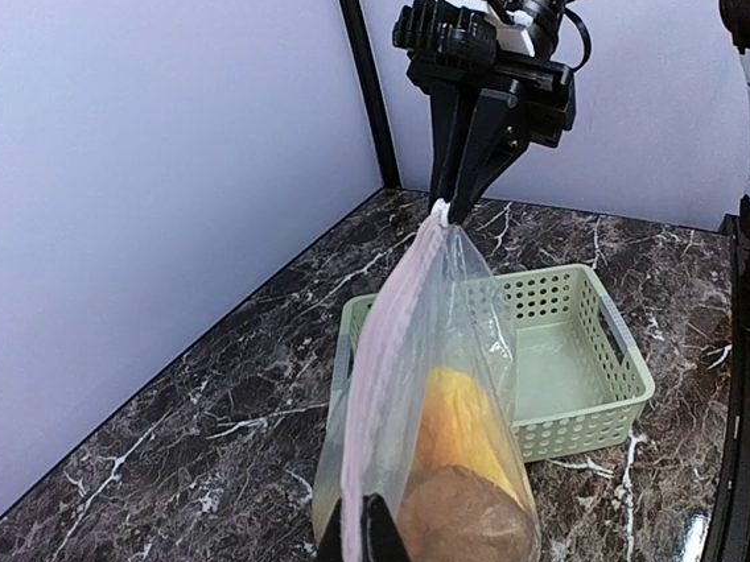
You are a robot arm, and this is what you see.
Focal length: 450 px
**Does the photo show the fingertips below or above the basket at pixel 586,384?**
below

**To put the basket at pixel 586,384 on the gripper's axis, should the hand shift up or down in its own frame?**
down

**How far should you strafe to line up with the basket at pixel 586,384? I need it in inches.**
right by 9.9 in

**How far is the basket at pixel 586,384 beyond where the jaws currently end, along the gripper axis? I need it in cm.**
about 29.0 cm

